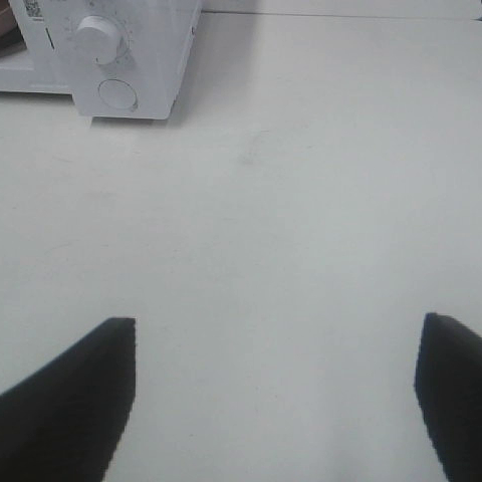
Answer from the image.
Your fingertips get to the round button seen at column 117, row 94 if you move the hand 146 millimetres left, 13 millimetres up and 404 millimetres forward.
